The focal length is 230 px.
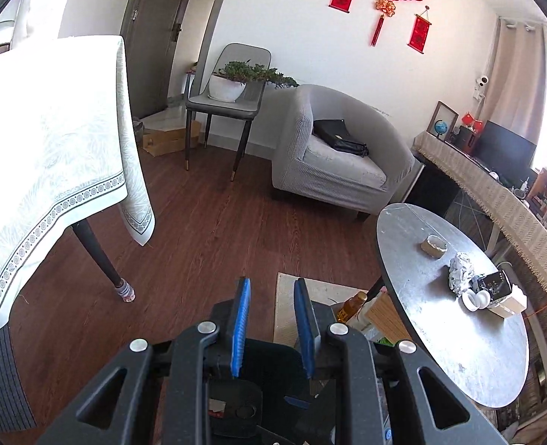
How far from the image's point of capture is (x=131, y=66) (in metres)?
1.422

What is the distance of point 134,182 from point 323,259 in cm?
85.5

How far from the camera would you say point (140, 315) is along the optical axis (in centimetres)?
59.3

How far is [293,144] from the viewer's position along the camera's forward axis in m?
1.036

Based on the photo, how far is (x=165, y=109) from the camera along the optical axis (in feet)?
7.535

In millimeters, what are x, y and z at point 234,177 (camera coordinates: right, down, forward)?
(-241, -282, 1403)

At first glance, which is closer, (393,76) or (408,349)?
(408,349)

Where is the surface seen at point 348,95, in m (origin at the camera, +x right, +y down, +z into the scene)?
(0.537, -0.907, 1.397)

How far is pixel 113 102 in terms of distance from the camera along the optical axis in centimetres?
25.5

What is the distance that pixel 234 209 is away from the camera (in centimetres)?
114.6

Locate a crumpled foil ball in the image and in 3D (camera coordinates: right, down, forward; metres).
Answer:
(460, 272), at (0.272, 0.071, 0.246)

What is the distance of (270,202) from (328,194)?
32.1 centimetres

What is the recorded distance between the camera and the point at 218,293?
75.2 cm

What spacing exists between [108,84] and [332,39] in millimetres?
1538

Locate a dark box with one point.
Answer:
(494,284)

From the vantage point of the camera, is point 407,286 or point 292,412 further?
point 292,412

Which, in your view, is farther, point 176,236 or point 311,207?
point 311,207

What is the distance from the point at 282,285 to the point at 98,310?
0.677 meters

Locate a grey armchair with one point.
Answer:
(334, 153)

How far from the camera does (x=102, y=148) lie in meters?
0.270
